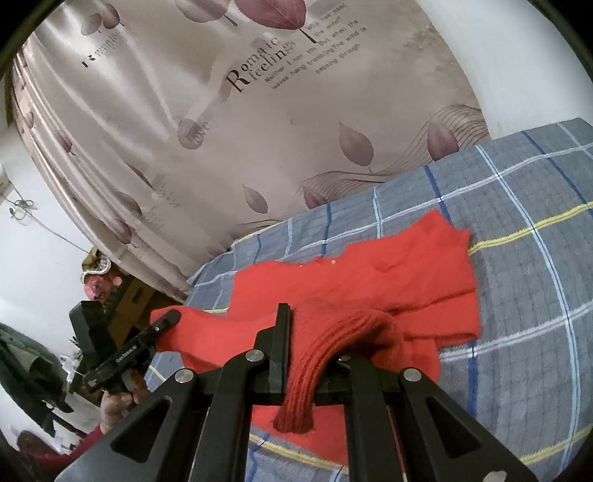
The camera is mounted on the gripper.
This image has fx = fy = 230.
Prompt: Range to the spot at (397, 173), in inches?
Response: It's about 14.1 inches away.

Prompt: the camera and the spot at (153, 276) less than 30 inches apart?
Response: no

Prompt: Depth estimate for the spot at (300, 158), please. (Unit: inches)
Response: About 15.7 inches.

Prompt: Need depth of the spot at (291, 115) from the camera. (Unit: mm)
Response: The camera is 321 millimetres from the spot at (291, 115).

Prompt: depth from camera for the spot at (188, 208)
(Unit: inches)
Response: I'd estimate 23.2 inches.

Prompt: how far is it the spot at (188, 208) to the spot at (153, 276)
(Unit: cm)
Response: It comes to 65.0 centimetres.

